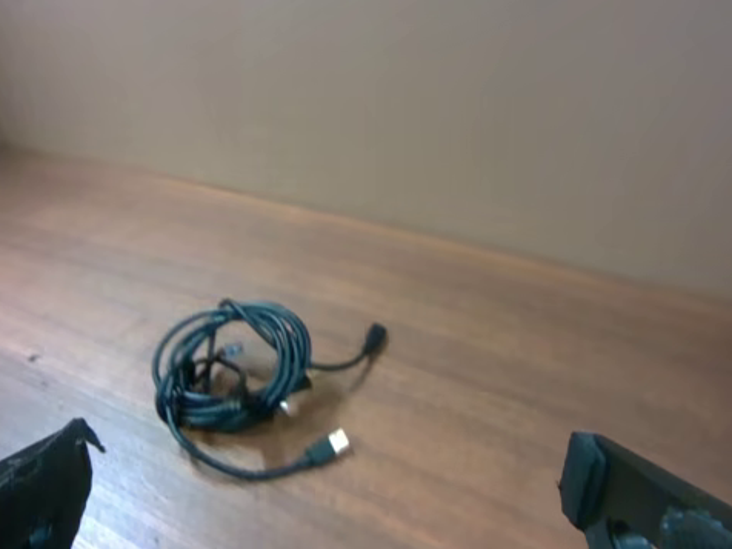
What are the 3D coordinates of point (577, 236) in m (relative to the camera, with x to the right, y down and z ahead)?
(0.238, -0.044, 0.579)

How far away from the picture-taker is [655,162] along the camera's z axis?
0.511 meters

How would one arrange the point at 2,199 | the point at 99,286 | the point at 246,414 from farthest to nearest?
the point at 2,199 → the point at 99,286 → the point at 246,414

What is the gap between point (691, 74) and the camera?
0.464 metres

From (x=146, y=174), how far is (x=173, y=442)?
1.807ft

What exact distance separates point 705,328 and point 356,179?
1.367 feet

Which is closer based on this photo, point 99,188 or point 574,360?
point 574,360

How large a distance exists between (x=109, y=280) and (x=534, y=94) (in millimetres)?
502

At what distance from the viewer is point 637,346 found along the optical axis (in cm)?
48.7

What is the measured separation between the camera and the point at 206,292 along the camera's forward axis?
53.5 cm

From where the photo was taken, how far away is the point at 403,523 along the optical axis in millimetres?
333

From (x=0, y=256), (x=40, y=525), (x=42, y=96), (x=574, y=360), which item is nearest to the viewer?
(x=40, y=525)

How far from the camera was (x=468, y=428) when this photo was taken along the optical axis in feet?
1.314

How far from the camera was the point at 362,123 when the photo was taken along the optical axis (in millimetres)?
611

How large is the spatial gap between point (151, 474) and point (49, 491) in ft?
1.032

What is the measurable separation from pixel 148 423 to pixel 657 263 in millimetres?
537

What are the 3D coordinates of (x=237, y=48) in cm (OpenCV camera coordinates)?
(-16.4, -28.8, 62.3)

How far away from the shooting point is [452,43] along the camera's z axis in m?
0.527

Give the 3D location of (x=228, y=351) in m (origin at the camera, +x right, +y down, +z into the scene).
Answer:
(-0.129, 0.071, 0.457)

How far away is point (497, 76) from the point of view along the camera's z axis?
1.727 feet

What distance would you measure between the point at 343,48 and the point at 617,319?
0.418m

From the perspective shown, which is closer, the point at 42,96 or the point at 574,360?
the point at 574,360
